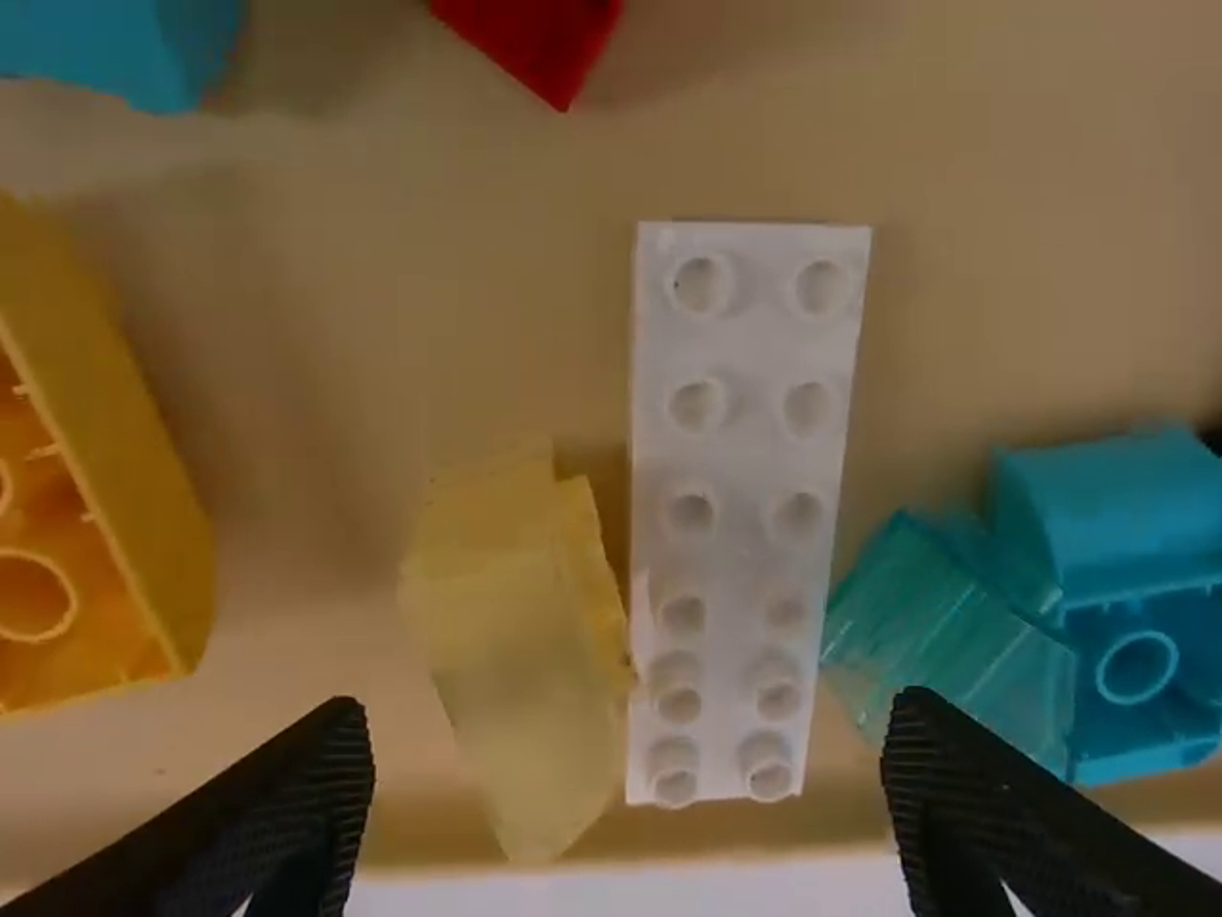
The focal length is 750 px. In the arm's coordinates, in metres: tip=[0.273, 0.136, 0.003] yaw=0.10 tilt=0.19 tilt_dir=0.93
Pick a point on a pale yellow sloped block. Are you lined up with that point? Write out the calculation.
Pale yellow sloped block: at (514, 661)
Spot straight below the gripper: (609, 632)
Error right in the image ~ -0.015 m
Error up in the image ~ 0.015 m (measured parallel to the ground, though from here the point appears below the landing spot)
Image right, in the arm's axes = (cos(yaw), sin(yaw)) = (cos(0.10), sin(0.10)) = (0.995, 0.100)
Image up, in the arm's axes = (-sin(yaw), cos(yaw)) = (-0.100, 0.995)
Move = error right * image right + error up * image up = -0.015 * (0.995, 0.100) + 0.015 * (-0.100, 0.995) = (-0.016, 0.013) m
Goal = tip + move = (0.273, 0.136) + (-0.016, 0.013) = (0.257, 0.149) m
Distance to move = sqrt((-0.016)**2 + 0.013**2) = 0.021 m
Lined up (within 0.02 m)? 0.021 >= 0.02, so no
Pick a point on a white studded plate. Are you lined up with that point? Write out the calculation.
White studded plate: at (734, 497)
Spot straight below the gripper: (609, 632)
Error right in the image ~ 0.019 m
Error up in the image ~ 0.022 m
Image right, in the arm's axes = (cos(yaw), sin(yaw)) = (cos(0.10), sin(0.10)) = (0.995, 0.100)
Image up, in the arm's axes = (-sin(yaw), cos(yaw)) = (-0.100, 0.995)
Move = error right * image right + error up * image up = 0.019 * (0.995, 0.100) + 0.022 * (-0.100, 0.995) = (0.017, 0.024) m
Goal = tip + move = (0.273, 0.136) + (0.017, 0.024) = (0.290, 0.160) m
Distance to move = sqrt(0.017**2 + 0.024**2) = 0.029 m
Lined up (within 0.02 m)? 0.029 >= 0.02, so no
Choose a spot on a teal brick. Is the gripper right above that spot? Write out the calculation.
Teal brick: at (1119, 507)
Spot straight below the gripper: (609, 632)
Error right in the image ~ 0.077 m
Error up in the image ~ 0.021 m
Image right, in the arm's axes = (cos(yaw), sin(yaw)) = (cos(0.10), sin(0.10)) = (0.995, 0.100)
Image up, in the arm's axes = (-sin(yaw), cos(yaw)) = (-0.100, 0.995)
Move = error right * image right + error up * image up = 0.077 * (0.995, 0.100) + 0.021 * (-0.100, 0.995) = (0.075, 0.029) m
Goal = tip + move = (0.273, 0.136) + (0.075, 0.029) = (0.348, 0.165) m
Distance to move = sqrt(0.075**2 + 0.029**2) = 0.080 m
Lined up (within 0.02 m)? 0.080 >= 0.02, so no
